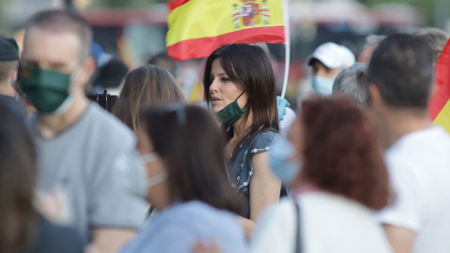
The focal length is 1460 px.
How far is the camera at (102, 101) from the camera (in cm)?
1056.2
